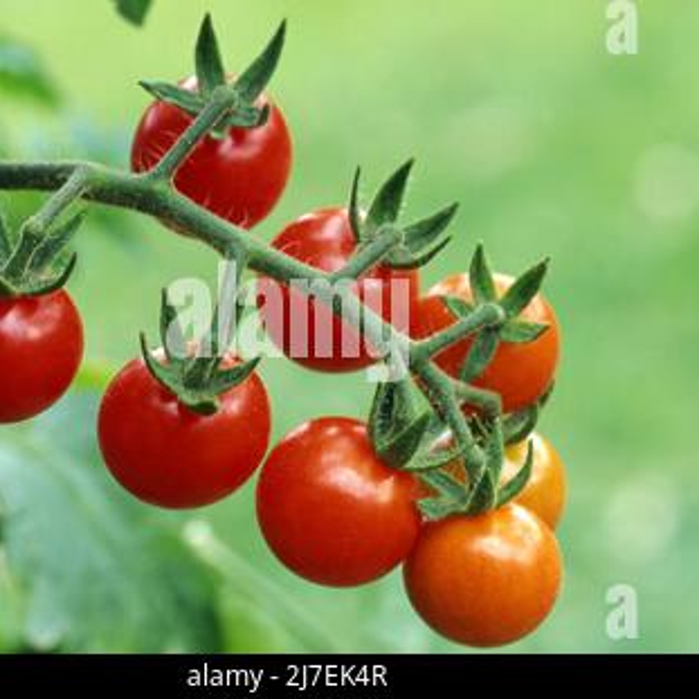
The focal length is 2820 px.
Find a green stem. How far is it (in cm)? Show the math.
Location: (196, 133)
Edges: (156, 178), (232, 91)
Size in the image = √((232 − 156)² + (178 − 91)²) = 116 px
Physical size ≈ 1.8 cm
Depth = focal length × physical size / size in the image = 2820 × 1.8 / 116 = 43.8 cm
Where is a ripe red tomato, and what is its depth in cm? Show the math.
Location: (180, 439)
Edges: (100, 432), (266, 448)
Size in the image = √((266 − 100)² + (448 − 432)²) = 167 px
Physical size ≈ 2.7 cm
Depth = focal length × physical size / size in the image = 2820 × 2.7 / 167 = 45.6 cm
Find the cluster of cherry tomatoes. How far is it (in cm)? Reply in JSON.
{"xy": [234, 439], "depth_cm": 45.1}
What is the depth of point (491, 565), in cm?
44.9
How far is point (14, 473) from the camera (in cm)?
65.1
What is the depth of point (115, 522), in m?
0.66
